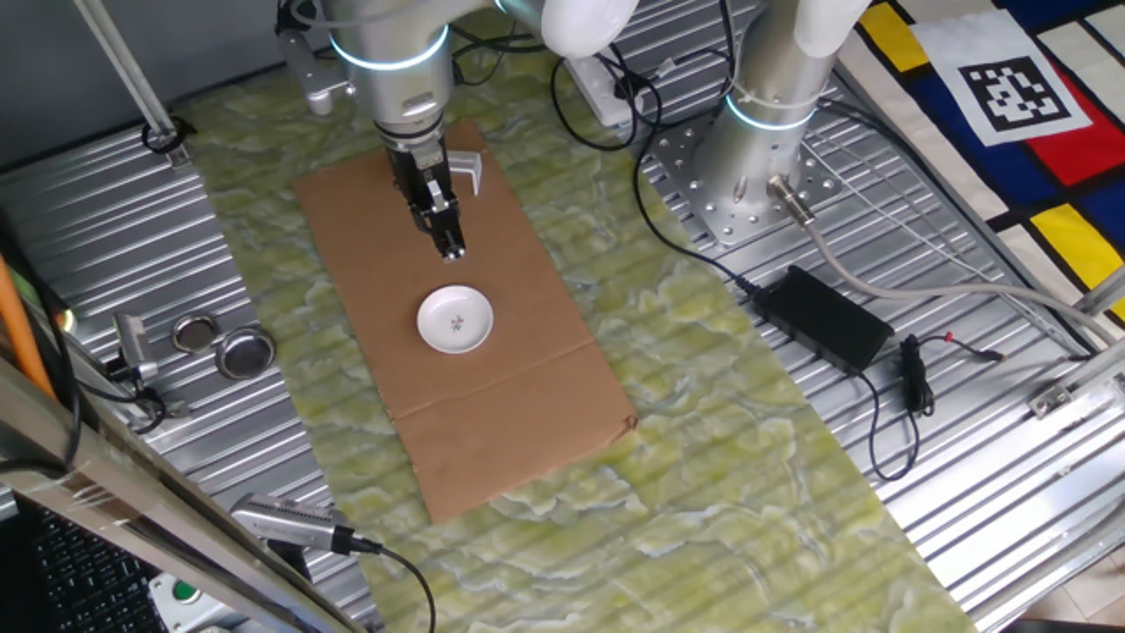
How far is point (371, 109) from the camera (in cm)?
75.0
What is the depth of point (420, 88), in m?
0.724
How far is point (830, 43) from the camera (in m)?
0.968
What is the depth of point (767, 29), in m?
0.979
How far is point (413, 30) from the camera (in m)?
0.667
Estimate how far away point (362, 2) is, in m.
0.628
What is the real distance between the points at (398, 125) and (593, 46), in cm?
20.6
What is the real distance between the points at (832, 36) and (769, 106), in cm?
12.9
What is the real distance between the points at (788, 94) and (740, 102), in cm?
7.3
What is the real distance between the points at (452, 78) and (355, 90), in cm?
9.0
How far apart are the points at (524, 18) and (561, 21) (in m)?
0.039
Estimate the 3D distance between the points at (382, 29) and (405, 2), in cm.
3.0
